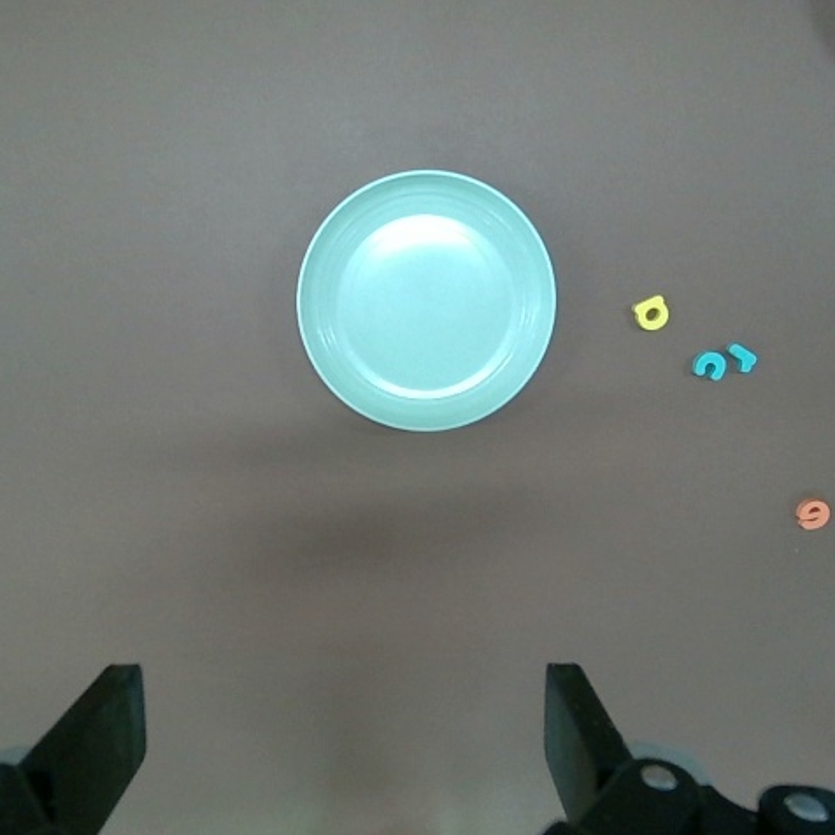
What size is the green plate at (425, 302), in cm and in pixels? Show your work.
Physical size ≈ 19.8 cm
Edges: (427, 171), (427, 430)
Size in pixels = 430 - 171 = 259 px
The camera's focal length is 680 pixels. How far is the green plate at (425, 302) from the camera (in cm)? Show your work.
Depth = focal length · physical size / size in pixels = 680 · 19.8 / 259 = 52.0 cm
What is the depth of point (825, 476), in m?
0.581
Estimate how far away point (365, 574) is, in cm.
59.2
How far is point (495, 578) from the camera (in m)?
0.594
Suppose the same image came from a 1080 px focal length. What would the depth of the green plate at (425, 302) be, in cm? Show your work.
Depth = focal length · physical size / size in pixels = 1080 · 19.8 / 259 = 82.6 cm
